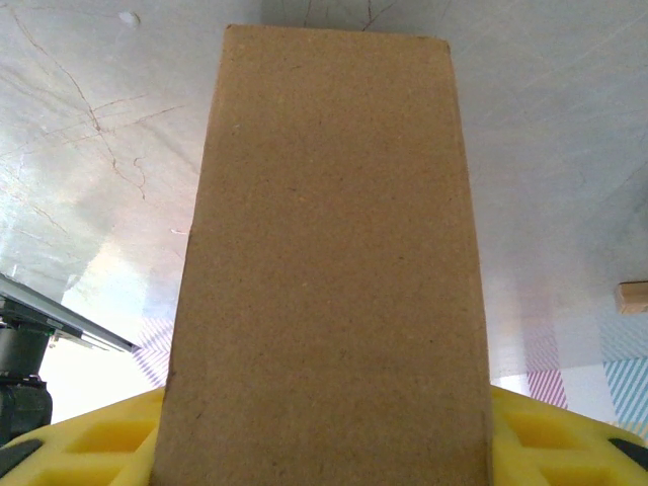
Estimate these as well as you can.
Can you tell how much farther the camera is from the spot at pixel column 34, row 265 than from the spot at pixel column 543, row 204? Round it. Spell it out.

Thirteen centimetres.

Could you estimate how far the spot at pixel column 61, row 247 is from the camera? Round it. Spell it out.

Twenty-six centimetres.

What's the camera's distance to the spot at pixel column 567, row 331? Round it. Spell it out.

Forty centimetres.

